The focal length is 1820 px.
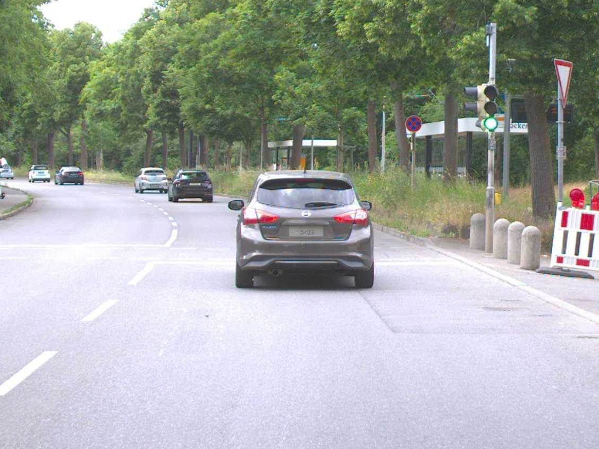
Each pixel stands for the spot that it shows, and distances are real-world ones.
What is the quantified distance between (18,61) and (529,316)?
4640 centimetres

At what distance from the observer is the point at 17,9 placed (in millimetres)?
63603

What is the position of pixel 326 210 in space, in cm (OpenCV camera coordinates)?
(33, -17, 2223)

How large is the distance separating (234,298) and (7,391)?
28.6 ft

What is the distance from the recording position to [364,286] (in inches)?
926

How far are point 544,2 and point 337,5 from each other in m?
8.77

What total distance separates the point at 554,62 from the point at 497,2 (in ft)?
5.16

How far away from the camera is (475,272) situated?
26.7m

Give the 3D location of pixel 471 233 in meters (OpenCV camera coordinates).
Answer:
(3.41, 0.17, 36.05)

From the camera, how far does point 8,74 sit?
65.7 m

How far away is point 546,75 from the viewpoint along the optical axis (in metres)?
34.8

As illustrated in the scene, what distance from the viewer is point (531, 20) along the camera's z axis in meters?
33.6

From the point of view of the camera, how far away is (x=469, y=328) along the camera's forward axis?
680 inches

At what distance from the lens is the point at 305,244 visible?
72.4ft

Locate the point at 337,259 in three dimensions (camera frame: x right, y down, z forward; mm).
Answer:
(466, 421, 22116)

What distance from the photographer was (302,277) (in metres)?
22.5
